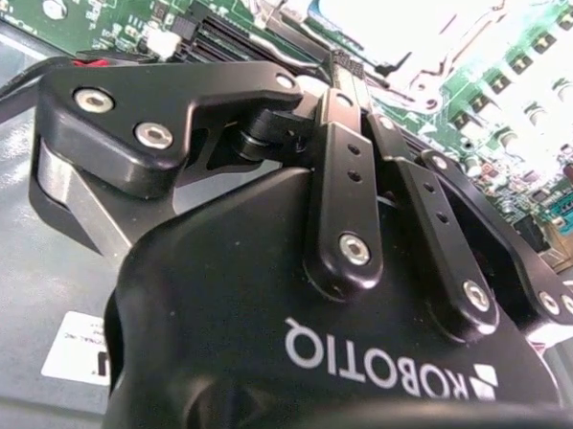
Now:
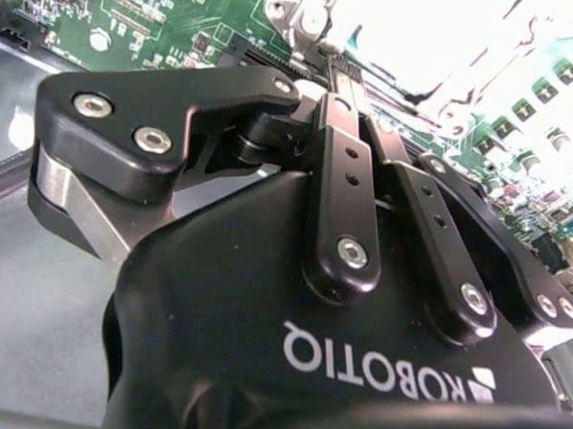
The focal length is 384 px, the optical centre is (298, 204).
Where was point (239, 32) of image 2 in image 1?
out of view
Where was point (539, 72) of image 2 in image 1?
[512, 40]
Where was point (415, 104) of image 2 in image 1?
[385, 76]
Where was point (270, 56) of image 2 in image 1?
[232, 24]
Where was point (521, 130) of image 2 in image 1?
[497, 104]
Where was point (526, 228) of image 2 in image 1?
[507, 209]
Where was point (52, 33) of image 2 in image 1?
[3, 0]
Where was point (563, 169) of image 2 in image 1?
[543, 146]
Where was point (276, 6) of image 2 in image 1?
out of view
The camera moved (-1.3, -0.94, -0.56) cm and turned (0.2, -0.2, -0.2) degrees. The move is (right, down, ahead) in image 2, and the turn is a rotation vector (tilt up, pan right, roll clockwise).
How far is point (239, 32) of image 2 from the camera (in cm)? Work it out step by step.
Same point in image 1: out of view, so can't triangulate
Depth: about 14.4 cm
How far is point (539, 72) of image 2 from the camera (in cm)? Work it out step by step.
Same point in image 1: (512, 40)
Lens distortion: small
Corrected for the turn = (512, 40) rotated by (-0.2, 0.2, 0.2) degrees = (514, 42)
Parallax in y = 42 - 72 = -30 px
Pixels from centre = 42 - 204 = -162 px
Depth = (focal length * move down - pixels from centre * move ahead) / parallax = (384 * (-0.94) - (-162) * (-0.56)) / (-30) = (-360.96 - 90.72) / (-30) = -451.68 / (-30) = 15.1 cm
